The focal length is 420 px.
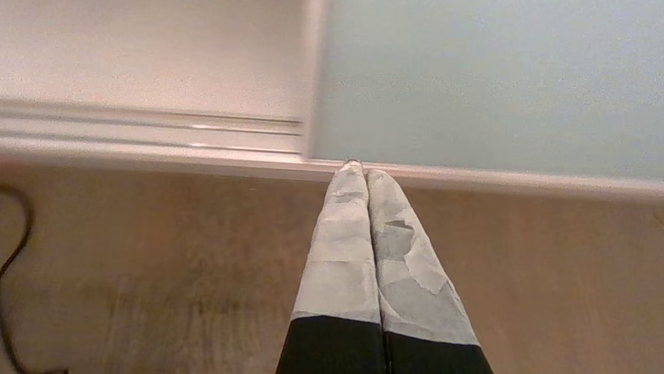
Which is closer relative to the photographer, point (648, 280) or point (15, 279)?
point (15, 279)

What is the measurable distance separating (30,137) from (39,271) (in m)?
0.27

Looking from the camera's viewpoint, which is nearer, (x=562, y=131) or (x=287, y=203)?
(x=562, y=131)

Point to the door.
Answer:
(523, 70)

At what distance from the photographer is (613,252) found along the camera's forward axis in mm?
944

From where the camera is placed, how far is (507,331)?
85.6 centimetres

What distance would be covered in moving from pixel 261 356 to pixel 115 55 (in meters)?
0.70

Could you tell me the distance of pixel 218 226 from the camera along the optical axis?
866 millimetres

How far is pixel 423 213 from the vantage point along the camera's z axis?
3.028ft

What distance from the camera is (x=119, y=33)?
0.90 meters

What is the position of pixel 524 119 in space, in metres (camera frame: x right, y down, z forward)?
(0.320, -0.112, 0.699)

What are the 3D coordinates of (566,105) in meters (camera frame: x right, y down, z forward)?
(0.373, -0.128, 0.666)

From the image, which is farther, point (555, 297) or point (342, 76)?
point (555, 297)

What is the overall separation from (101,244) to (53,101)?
310 millimetres

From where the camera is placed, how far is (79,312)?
0.78m

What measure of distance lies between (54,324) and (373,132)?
2.309 feet

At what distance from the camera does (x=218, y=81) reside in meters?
0.89

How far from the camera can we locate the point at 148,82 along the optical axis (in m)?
0.87
